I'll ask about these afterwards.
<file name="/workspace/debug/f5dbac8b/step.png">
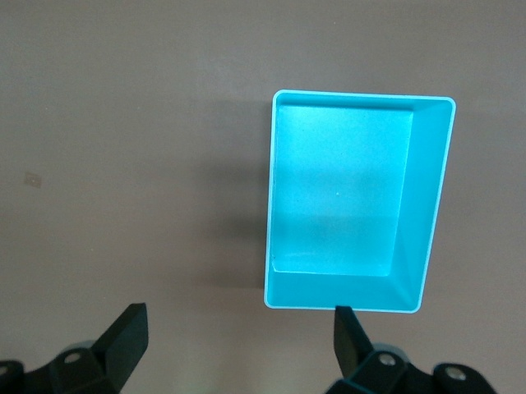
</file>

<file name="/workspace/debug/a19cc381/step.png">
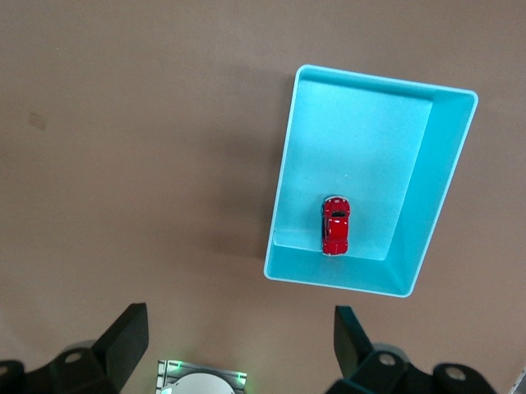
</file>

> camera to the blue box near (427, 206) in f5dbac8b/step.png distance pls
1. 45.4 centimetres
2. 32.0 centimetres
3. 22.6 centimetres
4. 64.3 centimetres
1. 45.4 centimetres
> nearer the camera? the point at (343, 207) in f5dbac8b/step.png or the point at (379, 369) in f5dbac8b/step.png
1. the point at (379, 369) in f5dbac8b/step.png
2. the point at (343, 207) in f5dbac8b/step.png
1. the point at (379, 369) in f5dbac8b/step.png
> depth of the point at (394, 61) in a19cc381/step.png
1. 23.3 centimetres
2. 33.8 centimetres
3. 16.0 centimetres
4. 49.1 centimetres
4. 49.1 centimetres
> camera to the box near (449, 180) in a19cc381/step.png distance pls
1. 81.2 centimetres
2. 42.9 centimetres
2. 42.9 centimetres
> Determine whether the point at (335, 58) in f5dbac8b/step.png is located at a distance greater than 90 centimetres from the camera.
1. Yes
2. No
2. No
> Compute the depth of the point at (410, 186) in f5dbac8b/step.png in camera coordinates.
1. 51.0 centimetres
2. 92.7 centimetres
1. 51.0 centimetres
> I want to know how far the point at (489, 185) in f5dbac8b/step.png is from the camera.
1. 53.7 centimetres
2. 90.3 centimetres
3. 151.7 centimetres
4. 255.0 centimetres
1. 53.7 centimetres
